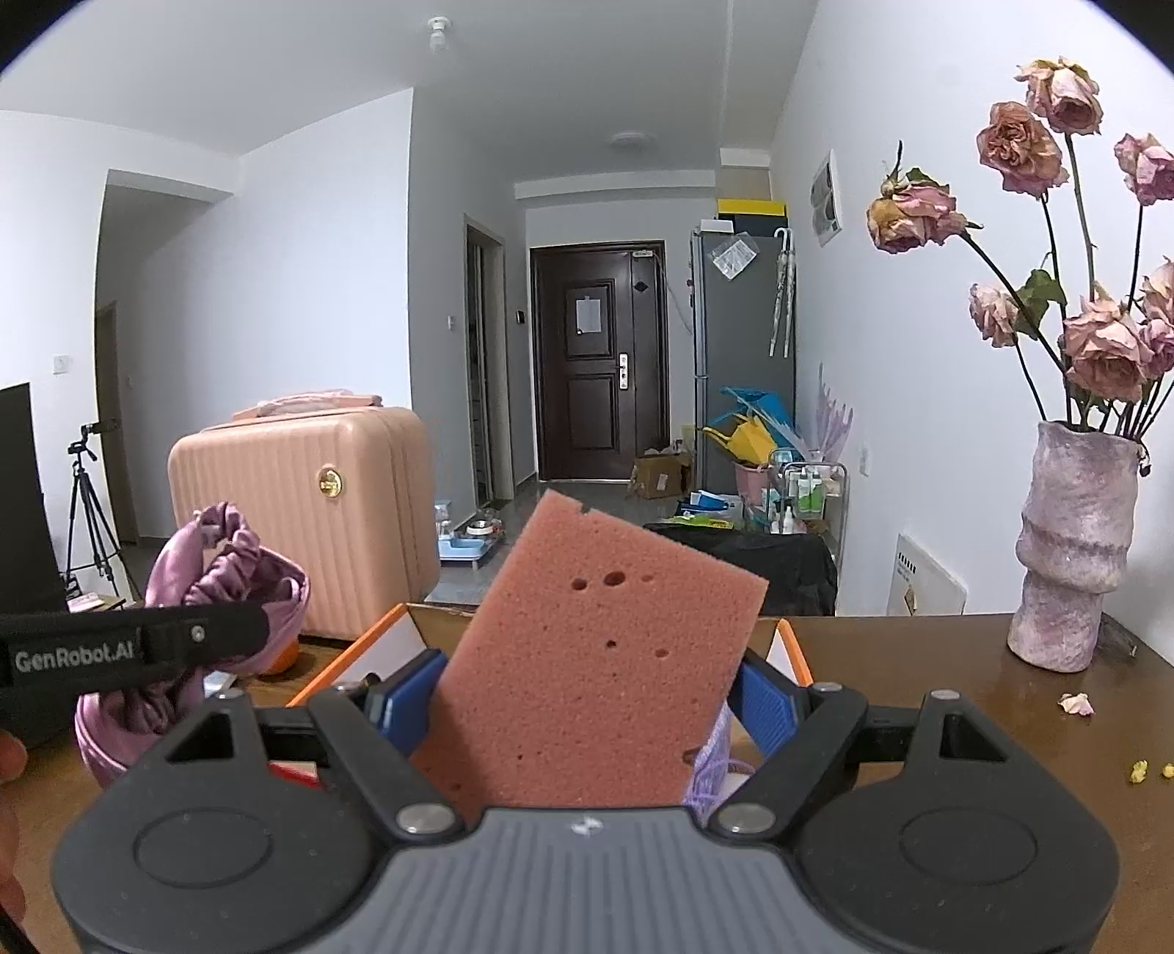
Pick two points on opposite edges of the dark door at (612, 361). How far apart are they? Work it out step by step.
Actual span ~ 110.3 cm
Endpoints: (536, 364), (664, 360)
Span in the image = sqrt((664 - 536)**2 + (364 - 360)**2) = 128 px
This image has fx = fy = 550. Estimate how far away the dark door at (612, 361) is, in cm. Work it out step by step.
Depth = focal length * actual span / span in the image = 550 * 110.3 / 128 = 473.9 cm
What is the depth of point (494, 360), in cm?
383.8
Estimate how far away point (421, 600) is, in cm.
55.9
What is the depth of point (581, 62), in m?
2.02
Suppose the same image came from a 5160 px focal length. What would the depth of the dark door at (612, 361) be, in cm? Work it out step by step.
Depth = focal length * actual span / span in the image = 5160 * 110.3 / 128 = 4446.5 cm
